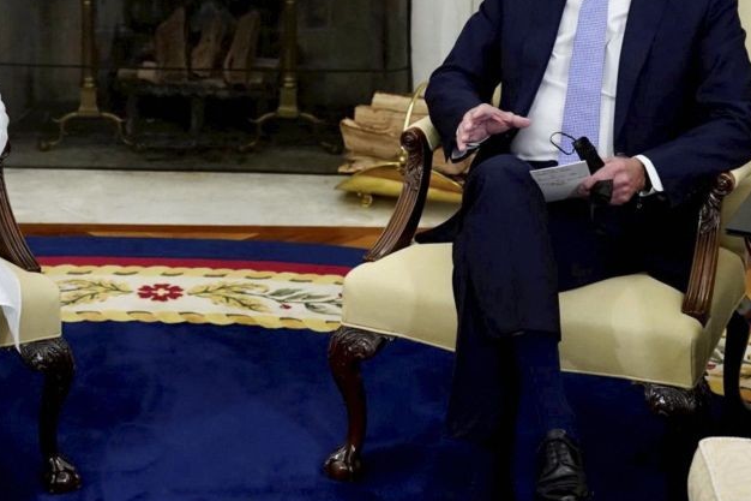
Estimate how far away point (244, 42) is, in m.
4.875
